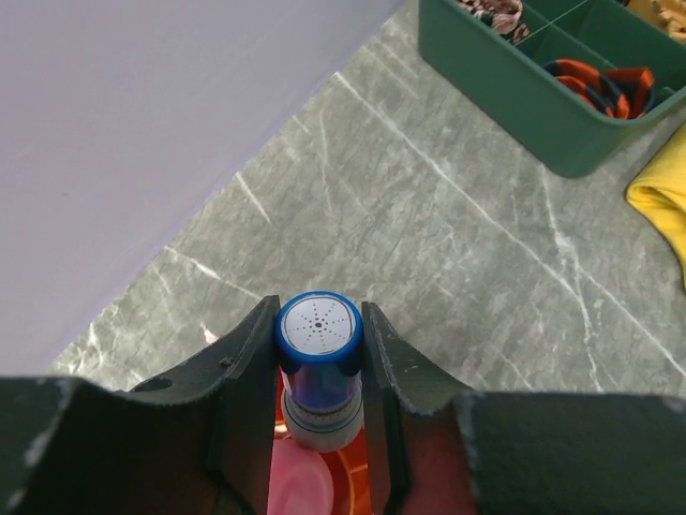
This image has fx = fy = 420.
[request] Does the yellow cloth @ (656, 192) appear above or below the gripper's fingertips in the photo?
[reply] above
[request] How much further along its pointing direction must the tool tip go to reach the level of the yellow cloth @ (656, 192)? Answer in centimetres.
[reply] 17
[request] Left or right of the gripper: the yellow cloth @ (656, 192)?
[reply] right
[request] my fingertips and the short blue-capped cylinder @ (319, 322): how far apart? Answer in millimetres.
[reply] 21
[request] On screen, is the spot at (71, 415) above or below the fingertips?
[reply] below
